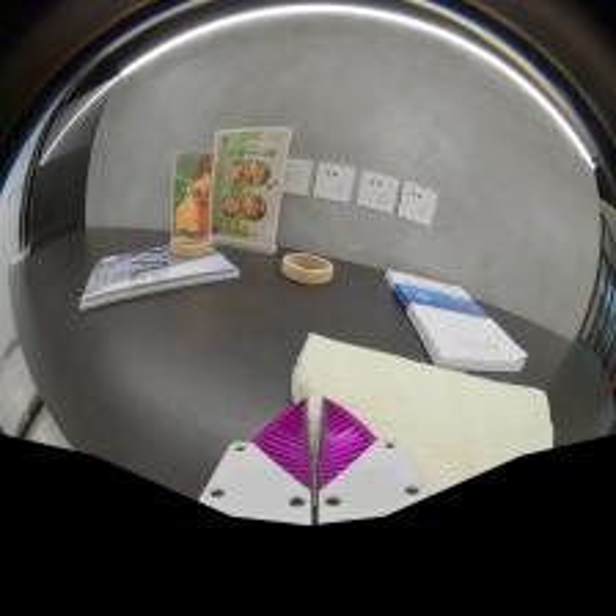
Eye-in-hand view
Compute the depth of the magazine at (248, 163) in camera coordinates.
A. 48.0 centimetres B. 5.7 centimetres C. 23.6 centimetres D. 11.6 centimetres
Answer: A
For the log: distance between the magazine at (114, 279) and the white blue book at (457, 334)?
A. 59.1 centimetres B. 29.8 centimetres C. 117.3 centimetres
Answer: A
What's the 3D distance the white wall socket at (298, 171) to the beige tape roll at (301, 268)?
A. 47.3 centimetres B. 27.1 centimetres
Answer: B
